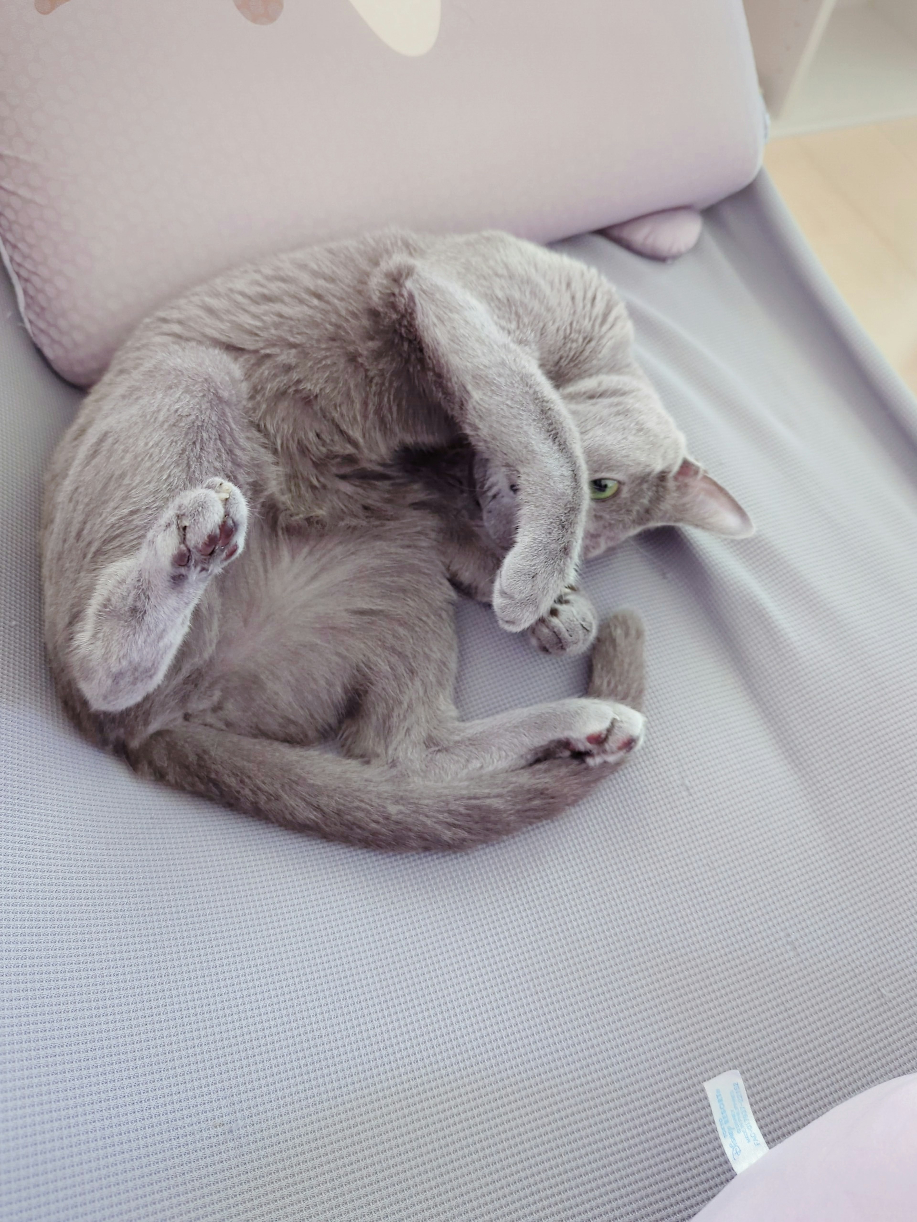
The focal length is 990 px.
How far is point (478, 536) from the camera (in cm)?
62.6
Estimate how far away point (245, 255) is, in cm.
60.8
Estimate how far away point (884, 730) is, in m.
0.560
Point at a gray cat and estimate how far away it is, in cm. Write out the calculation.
Position in the image: (361, 535)
Endpoints: (87, 731), (630, 340)
Span in the image = sqrt((630 - 87)^2 + (731 - 340)^2) = 669 px
Real span: about 38.0 cm
Distance = focal length * real span / span in the image = 990 * 38.0 / 669 = 56.2 cm
